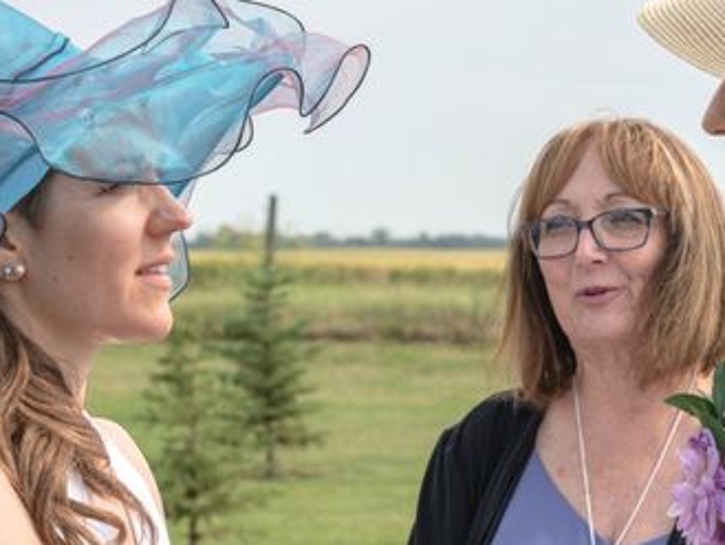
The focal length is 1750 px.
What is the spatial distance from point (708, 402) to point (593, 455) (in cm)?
137

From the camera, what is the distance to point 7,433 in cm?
225

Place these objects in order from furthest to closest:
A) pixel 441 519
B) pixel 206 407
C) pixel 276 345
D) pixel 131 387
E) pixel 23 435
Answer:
pixel 131 387, pixel 276 345, pixel 206 407, pixel 441 519, pixel 23 435

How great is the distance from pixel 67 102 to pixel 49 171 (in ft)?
0.31

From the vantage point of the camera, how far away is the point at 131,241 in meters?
2.46

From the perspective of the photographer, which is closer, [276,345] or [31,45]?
[31,45]

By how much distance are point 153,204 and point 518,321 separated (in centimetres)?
163

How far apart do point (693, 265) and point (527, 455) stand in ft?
1.79

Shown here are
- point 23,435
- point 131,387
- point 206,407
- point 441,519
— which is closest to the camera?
point 23,435

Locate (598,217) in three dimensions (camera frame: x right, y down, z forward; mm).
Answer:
(516, -121, 3809)

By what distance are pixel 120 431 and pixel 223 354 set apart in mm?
13391

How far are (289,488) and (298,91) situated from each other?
1408 centimetres

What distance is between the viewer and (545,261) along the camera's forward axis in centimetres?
386

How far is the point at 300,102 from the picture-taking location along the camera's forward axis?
2.72m

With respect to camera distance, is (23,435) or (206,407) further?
(206,407)

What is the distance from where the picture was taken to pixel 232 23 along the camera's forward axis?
2.55 metres

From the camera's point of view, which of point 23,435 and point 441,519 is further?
point 441,519

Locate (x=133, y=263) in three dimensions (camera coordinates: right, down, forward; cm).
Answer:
(-32, -1, 247)

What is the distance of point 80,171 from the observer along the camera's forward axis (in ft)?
7.77

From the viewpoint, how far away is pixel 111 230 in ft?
7.99

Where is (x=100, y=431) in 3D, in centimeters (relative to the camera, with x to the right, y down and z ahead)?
(-40, 24, 265)

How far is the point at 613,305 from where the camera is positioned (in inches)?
149

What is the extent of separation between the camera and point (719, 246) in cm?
386
